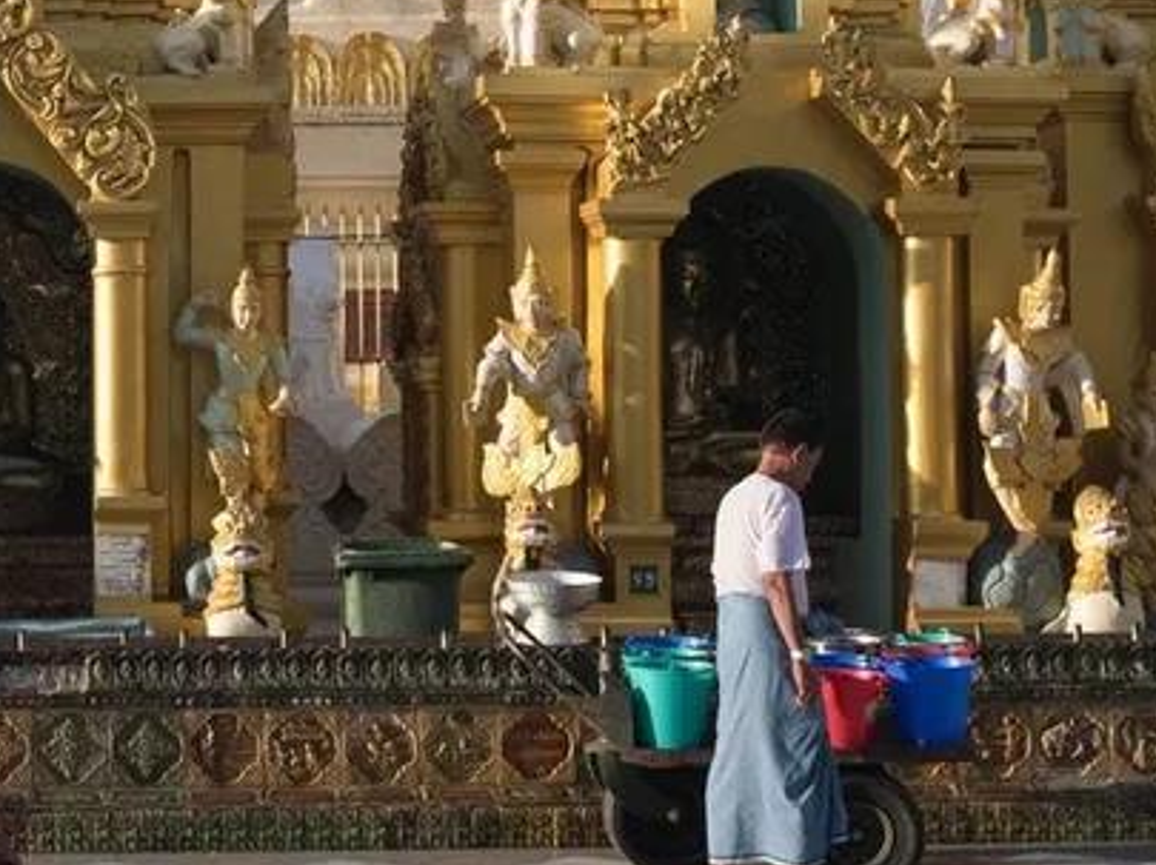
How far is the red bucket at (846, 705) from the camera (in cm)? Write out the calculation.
Endpoints: (851, 665), (851, 754)
Real span: about 26.9 cm
Span in the image = 754 - 665 = 89 px
Focal length: about 3270 px
Depth = focal length * real span / span in the image = 3270 * 26.9 / 89 = 988.3 cm
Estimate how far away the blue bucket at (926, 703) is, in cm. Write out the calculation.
Endpoints: (932, 652), (932, 755)
Real span: about 31.8 cm
Span in the image = 755 - 652 = 103 px
Depth = focal length * real span / span in the image = 3270 * 31.8 / 103 = 1009.6 cm
